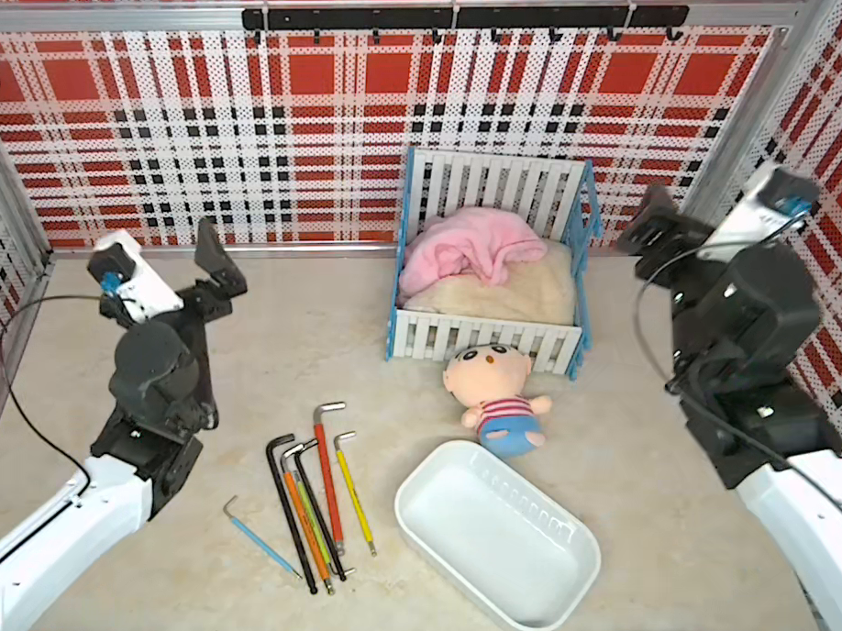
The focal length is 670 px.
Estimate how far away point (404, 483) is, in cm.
87.8
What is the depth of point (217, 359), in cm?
108.3
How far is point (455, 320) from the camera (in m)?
1.01
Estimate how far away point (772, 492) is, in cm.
47.1
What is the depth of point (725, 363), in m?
0.53
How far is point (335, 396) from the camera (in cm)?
103.5
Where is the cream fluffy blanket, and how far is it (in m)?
(540, 287), 1.063 m
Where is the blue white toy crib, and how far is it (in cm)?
(488, 263), 101.3 cm
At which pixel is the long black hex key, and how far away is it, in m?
(270, 449), 0.973 m
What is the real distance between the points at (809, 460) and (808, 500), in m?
0.03
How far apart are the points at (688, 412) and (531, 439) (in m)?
0.39
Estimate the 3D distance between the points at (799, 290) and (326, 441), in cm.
64.1
